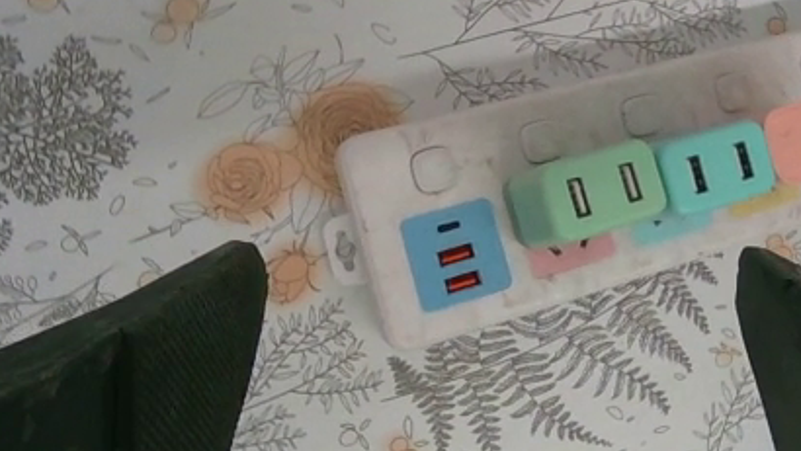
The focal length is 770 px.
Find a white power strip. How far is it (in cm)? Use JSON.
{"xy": [452, 161], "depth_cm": 27.5}
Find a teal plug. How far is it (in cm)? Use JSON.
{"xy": [573, 200], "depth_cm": 23.7}
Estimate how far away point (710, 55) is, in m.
0.305
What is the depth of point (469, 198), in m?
0.276
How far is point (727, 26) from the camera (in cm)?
34.2
